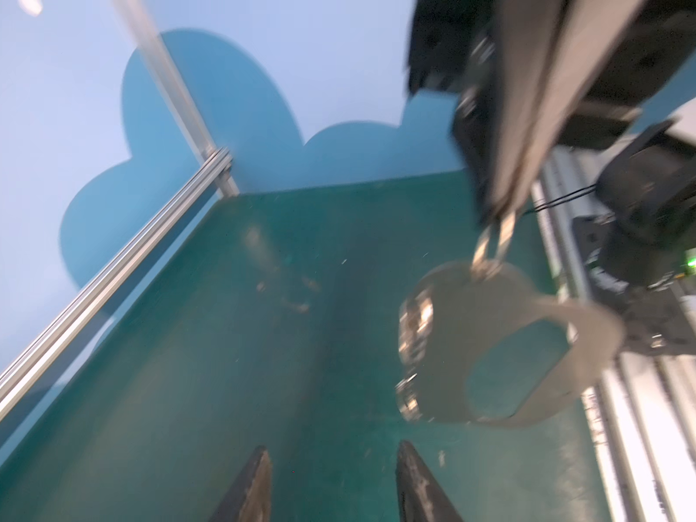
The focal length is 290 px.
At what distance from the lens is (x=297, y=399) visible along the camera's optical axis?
33.7 cm

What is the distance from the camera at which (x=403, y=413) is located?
0.298m

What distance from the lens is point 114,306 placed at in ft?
1.619

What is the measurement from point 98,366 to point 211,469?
0.984 feet

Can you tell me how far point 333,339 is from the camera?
38.5 cm

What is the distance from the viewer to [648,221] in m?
0.275

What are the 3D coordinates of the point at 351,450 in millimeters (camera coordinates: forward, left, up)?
(288, -3, -183)

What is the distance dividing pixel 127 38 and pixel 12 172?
313 millimetres

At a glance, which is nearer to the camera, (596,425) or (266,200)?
(596,425)

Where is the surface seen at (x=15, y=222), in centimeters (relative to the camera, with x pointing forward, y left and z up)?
(39.2, 47.5, 5.2)

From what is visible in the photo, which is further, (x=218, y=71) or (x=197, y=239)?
(x=197, y=239)

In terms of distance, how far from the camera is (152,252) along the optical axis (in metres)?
0.564

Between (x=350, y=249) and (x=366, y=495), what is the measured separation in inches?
13.06

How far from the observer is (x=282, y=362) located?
1.236 feet

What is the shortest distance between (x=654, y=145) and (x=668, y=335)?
168mm

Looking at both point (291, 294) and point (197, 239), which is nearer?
point (291, 294)

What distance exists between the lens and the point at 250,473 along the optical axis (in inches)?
2.88
